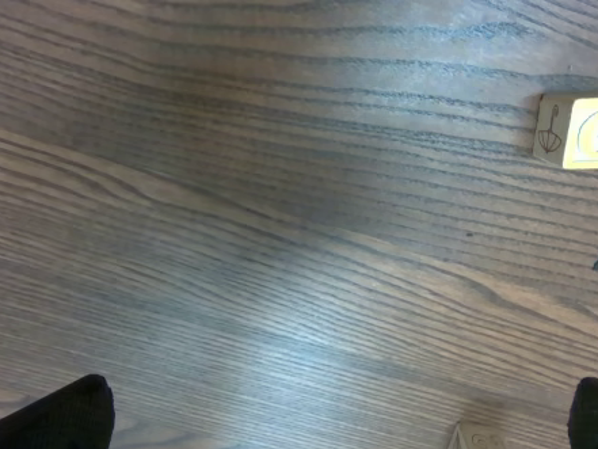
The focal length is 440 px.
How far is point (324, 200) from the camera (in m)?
0.230
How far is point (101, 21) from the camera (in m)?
0.196
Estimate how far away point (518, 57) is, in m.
0.206
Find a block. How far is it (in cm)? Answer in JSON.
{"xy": [585, 129], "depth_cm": 18.8}
